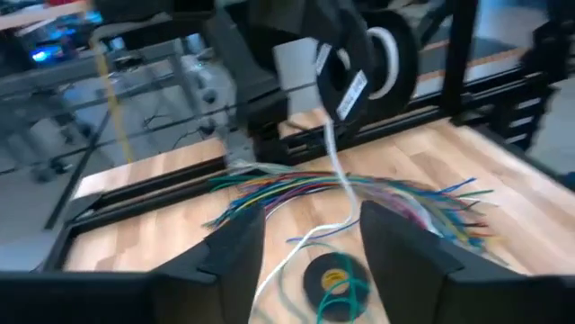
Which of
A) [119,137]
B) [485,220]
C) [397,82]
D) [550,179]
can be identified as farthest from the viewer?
[119,137]

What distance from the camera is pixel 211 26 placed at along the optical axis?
0.47 meters

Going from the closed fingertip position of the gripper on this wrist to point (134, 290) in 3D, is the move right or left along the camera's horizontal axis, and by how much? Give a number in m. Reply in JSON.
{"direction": "left", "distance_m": 0.028}

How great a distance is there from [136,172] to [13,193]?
2136 mm

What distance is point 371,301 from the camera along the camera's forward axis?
12.76 inches

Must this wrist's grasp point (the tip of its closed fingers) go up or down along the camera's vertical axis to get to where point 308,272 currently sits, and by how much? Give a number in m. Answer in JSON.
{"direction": "down", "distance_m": 0.108}

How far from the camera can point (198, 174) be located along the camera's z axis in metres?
0.55

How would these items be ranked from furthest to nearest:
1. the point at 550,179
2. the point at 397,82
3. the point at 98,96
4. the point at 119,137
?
the point at 119,137 > the point at 98,96 > the point at 550,179 > the point at 397,82

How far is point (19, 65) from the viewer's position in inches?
76.97

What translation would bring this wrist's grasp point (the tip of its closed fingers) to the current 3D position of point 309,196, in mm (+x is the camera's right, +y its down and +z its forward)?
(21, 32, 358)

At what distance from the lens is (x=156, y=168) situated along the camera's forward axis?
23.98 inches

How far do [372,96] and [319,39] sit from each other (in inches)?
1.99

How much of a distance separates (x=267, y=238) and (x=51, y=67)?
82.88 inches

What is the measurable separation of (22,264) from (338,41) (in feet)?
6.50

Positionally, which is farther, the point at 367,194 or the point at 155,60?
the point at 155,60

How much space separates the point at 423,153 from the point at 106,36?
2.485ft

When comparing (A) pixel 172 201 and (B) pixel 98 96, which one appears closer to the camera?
(A) pixel 172 201

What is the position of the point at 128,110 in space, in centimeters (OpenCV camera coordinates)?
(-150.9, -50.9, 269.3)

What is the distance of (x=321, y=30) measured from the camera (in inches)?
6.93

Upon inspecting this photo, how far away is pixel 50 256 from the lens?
1.438ft

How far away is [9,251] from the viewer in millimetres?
1544

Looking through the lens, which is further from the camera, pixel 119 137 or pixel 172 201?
pixel 119 137

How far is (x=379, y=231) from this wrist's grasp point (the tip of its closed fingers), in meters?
0.03

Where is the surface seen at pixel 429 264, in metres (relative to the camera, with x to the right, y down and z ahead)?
(0.030, 0.022, 0.063)

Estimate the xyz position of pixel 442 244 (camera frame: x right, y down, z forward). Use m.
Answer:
(0.037, 0.019, 0.070)

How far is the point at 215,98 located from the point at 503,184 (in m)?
2.48

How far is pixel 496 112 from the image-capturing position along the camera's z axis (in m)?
0.59
